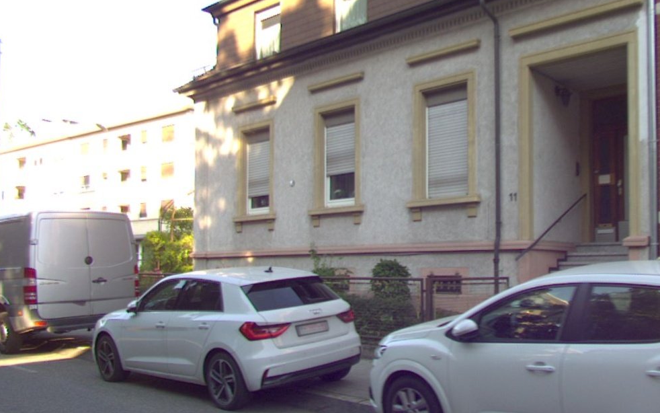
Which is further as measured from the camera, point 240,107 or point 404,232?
point 240,107

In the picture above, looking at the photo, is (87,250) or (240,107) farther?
(240,107)

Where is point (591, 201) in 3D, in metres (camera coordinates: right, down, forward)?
(4.74, -0.09, 11.78)

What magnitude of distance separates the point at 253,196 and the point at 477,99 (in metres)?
6.84

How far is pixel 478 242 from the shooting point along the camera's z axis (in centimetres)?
1116

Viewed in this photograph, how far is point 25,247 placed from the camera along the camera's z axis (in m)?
11.3

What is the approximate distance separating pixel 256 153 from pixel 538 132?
7443 mm

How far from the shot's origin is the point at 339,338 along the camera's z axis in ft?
24.4

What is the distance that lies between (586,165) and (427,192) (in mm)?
2917

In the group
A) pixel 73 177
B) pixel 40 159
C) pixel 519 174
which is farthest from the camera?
pixel 40 159

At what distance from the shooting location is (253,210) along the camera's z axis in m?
16.3

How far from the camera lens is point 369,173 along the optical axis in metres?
13.2

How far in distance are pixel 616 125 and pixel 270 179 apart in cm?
753

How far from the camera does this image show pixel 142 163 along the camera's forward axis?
54113 mm

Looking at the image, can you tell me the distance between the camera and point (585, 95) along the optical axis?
12.0 meters

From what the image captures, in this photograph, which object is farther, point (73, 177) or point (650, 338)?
point (73, 177)

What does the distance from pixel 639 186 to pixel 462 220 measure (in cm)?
316

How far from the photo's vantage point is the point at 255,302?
720cm

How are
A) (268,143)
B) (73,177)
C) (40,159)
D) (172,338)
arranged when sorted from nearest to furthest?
(172,338), (268,143), (73,177), (40,159)

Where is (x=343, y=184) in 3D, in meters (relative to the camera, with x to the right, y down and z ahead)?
(0.32, -0.45, 14.75)

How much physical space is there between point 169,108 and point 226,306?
45307mm

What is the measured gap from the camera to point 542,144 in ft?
35.9

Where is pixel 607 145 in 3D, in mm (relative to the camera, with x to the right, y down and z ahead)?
(5273, -1126, 12348)
